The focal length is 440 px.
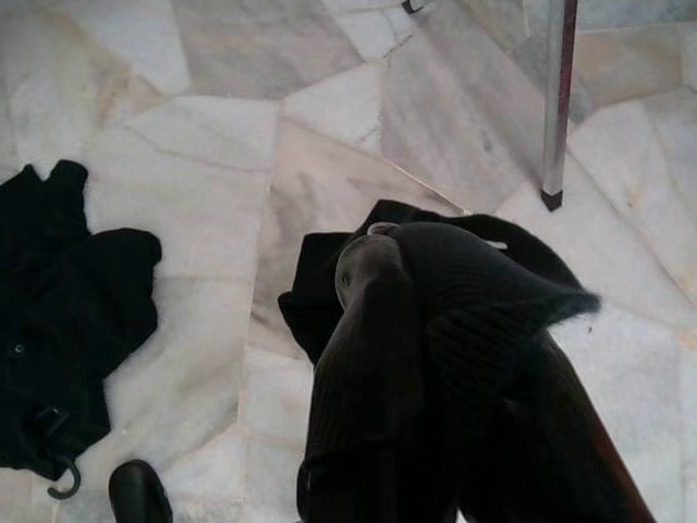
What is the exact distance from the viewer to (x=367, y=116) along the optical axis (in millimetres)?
743

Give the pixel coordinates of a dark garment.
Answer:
(457,295)

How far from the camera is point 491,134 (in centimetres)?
73.0

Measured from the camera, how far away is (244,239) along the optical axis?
2.299ft

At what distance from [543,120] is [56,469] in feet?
3.009

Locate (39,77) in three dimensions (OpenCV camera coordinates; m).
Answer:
(-0.561, -0.321, 0.794)

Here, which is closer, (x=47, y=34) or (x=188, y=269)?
(x=188, y=269)

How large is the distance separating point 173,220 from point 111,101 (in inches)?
10.19

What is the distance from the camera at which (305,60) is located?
0.769m

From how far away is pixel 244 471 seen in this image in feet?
2.053

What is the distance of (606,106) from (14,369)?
1.008 metres

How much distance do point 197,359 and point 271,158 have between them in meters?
0.337

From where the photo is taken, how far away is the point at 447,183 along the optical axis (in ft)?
2.340

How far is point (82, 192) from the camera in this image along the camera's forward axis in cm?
72.7

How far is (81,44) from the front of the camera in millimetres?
807

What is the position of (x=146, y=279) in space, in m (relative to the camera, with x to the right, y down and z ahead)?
(-0.311, 0.036, 0.671)
